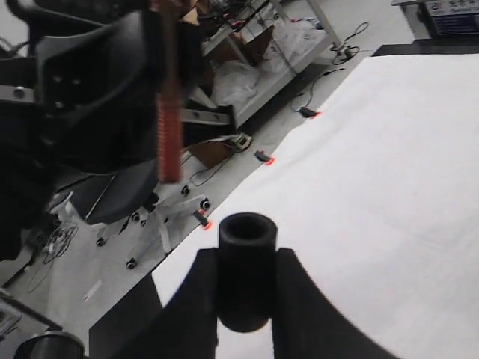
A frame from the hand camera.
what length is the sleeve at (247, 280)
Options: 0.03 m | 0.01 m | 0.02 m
0.03 m
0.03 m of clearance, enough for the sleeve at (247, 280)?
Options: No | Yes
Yes
